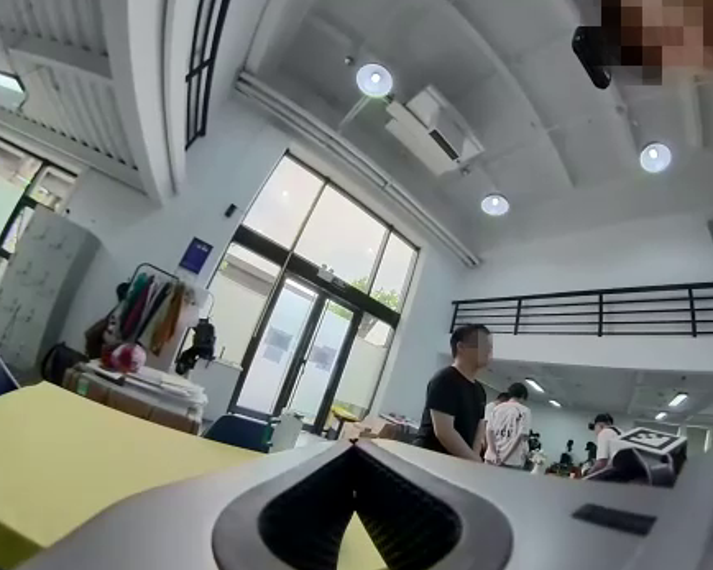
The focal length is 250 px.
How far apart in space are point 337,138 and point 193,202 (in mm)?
2591

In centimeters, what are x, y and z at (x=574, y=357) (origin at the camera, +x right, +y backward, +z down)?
(351.3, -316.1, 104.5)

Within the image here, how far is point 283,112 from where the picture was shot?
3767 millimetres

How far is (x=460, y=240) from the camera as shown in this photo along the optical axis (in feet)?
19.55

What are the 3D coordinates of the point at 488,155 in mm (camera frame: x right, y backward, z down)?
(2706, -4628, -2735)

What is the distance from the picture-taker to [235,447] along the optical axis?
2.644 ft

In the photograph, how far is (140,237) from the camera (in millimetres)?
2670

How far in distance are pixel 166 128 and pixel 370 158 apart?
3.34m

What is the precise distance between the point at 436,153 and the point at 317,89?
270.4 centimetres

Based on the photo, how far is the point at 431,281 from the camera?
5493 mm

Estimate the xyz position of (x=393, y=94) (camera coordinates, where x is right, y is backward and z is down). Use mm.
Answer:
(628, -3725, -3222)

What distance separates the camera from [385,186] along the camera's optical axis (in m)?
4.75

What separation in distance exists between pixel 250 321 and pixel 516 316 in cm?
486.0

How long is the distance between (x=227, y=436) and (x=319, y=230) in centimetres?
408.3

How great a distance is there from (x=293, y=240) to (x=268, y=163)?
137.9 cm

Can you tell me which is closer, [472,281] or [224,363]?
[224,363]

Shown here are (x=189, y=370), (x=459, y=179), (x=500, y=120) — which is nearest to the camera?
(x=189, y=370)

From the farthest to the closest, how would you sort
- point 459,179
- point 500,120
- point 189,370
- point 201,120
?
point 459,179
point 500,120
point 201,120
point 189,370

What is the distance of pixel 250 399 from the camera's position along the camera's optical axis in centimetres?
342.6

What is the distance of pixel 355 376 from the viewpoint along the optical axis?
176.06 inches

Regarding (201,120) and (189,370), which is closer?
(189,370)

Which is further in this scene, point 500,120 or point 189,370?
point 500,120

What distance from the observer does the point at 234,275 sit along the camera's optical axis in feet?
11.97
